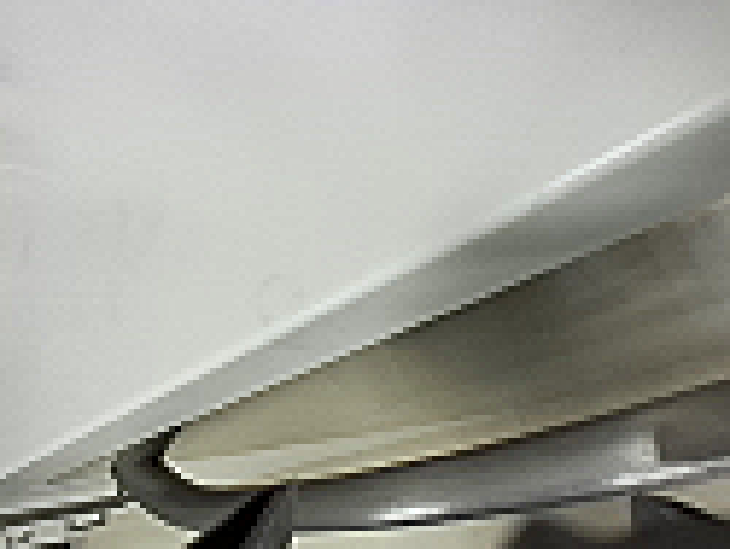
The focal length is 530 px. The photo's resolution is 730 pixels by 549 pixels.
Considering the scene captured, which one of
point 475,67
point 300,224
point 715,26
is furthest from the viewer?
point 300,224

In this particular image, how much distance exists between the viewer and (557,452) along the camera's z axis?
0.510 ft

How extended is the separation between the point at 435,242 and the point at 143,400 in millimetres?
151

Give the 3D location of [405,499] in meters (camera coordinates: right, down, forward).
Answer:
(0.015, 0.080, 0.187)

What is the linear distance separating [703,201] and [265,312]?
121mm

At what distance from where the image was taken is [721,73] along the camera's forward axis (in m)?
0.09

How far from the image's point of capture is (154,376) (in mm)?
211

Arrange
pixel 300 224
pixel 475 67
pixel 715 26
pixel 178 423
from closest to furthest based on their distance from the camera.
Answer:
1. pixel 715 26
2. pixel 475 67
3. pixel 300 224
4. pixel 178 423

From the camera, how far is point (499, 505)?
166 millimetres

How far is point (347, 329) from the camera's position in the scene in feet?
0.51

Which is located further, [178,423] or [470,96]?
[178,423]

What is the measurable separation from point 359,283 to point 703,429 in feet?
0.32

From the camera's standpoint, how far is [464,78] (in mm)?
128

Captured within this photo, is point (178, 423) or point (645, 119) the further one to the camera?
point (178, 423)

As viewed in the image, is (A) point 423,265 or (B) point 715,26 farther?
(A) point 423,265

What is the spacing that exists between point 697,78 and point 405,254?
0.230ft

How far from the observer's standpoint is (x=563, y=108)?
111 mm

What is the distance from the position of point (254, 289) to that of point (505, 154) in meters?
0.09

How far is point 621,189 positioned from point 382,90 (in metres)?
0.07

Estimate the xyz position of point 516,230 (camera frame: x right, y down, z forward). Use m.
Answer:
(0.034, -0.010, 0.117)

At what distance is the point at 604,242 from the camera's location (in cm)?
12.2

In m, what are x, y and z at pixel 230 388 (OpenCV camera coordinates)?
(-0.049, 0.042, 0.197)

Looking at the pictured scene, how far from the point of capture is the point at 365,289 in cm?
13.8
